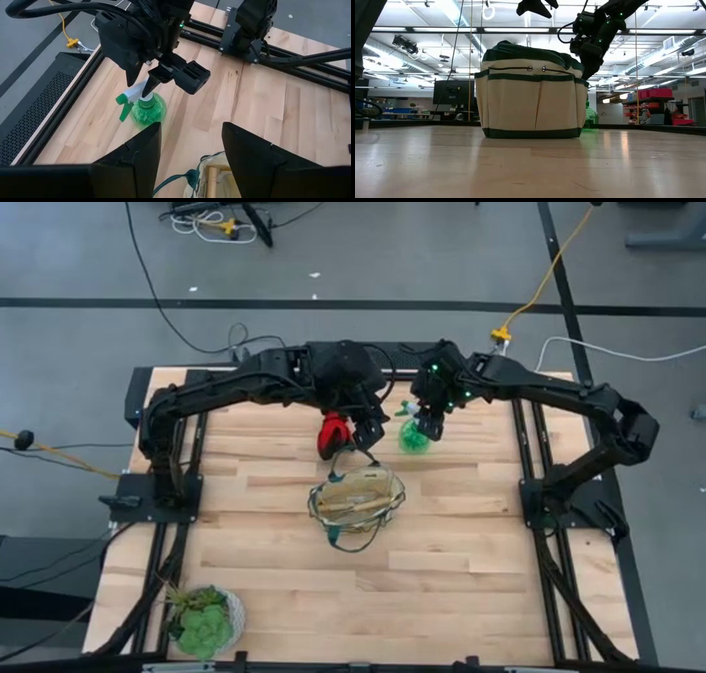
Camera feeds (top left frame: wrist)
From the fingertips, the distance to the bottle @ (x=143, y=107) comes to 0.266 m.
